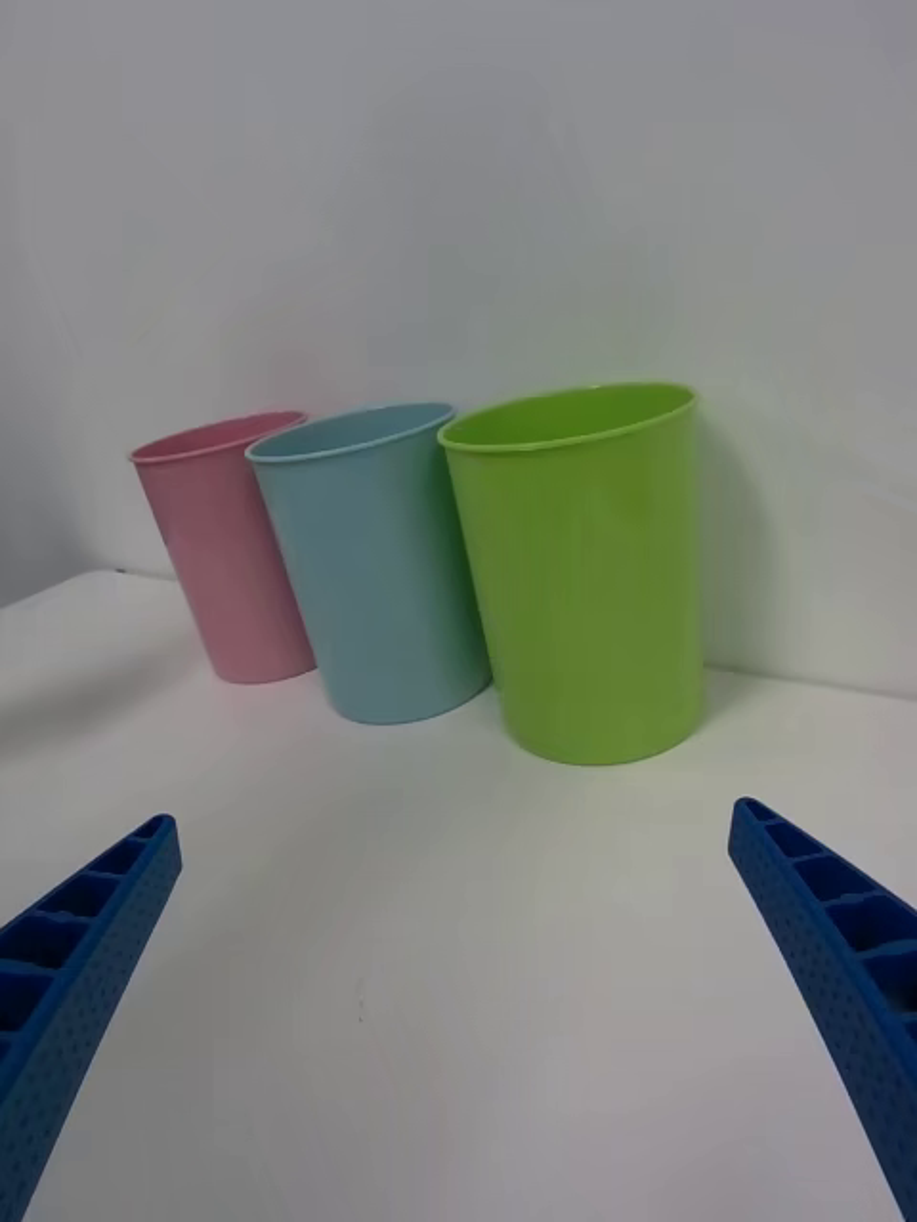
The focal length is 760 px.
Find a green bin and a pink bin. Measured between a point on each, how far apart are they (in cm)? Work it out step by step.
Green bin: pixel (589, 571), depth ≈ 44.0 cm
Pink bin: pixel (232, 545), depth ≈ 64.1 cm
Gap across the image ≈ 26.9 cm
Depth gap = 64.1 - 44.0 = 20.1 cm
Total distance = √(gap across the image² + depth gap²) = √(26.9² + 20.1²) = 33.6 cm
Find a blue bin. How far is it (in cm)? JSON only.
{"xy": [377, 564], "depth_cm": 53.6}
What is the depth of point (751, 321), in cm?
46.3
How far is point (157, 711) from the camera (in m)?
0.695
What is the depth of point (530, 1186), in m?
0.282
